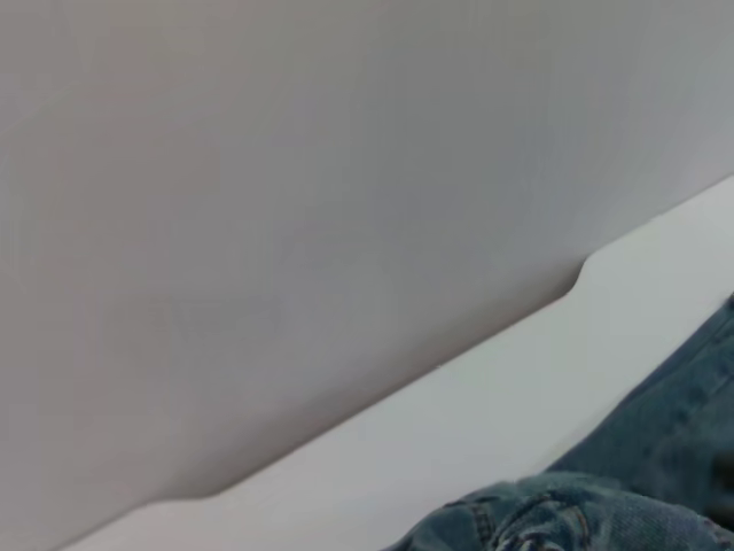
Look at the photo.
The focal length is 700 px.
The depth of the surface at 729,371 exceeds that of the surface at 307,203 by 7.4 cm.
The depth of the surface at 280,101 exceeds that of the surface at 62,99 by 6.2 cm.
The depth of the surface at 243,517 exceeds that of the surface at 294,176 by 7.1 cm.
From the viewpoint of this photo, the surface at 568,64 is 46.1 cm away.
